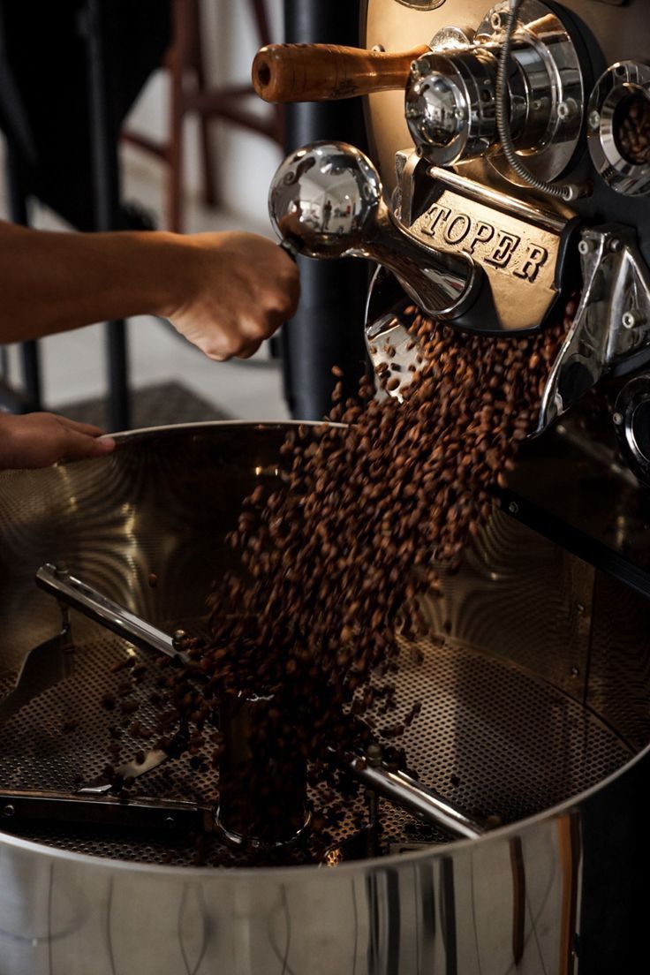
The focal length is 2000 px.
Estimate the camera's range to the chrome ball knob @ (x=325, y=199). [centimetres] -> 142.8 centimetres.
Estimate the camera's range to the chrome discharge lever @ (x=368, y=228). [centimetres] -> 145.8 centimetres.
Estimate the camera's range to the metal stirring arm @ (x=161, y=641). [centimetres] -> 157.4 centimetres.
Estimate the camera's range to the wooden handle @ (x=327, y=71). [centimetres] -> 144.6 centimetres.
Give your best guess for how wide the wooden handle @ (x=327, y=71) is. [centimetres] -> 4.1 centimetres.
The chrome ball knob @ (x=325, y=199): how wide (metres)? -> 0.085 metres.
